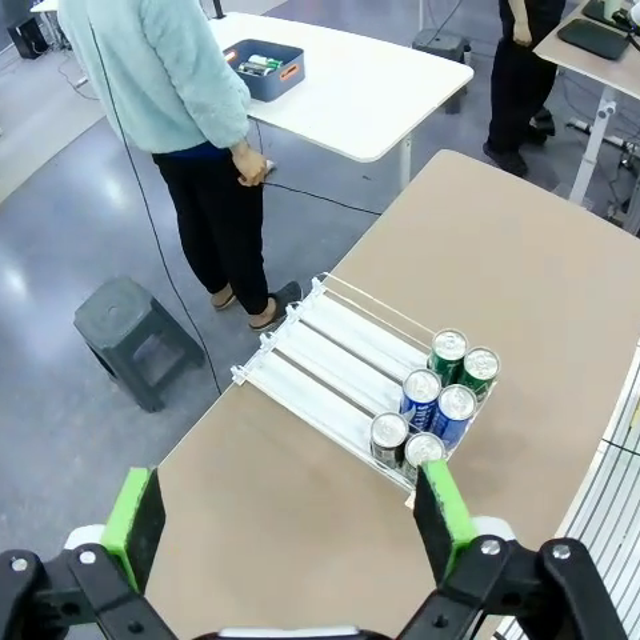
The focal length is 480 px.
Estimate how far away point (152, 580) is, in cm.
67.4
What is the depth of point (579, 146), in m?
2.341
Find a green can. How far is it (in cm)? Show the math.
Position in the image: (450, 347)
Endpoints: (430, 352), (462, 362)
Span in pixels = √((462 - 430)² + (362 - 352)²) = 34 px
Physical span ≈ 4.8 cm
Distance = focal length × physical span / span in pixels = 480 × 4.8 / 34 = 67.8 cm
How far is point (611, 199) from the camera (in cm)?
209.4
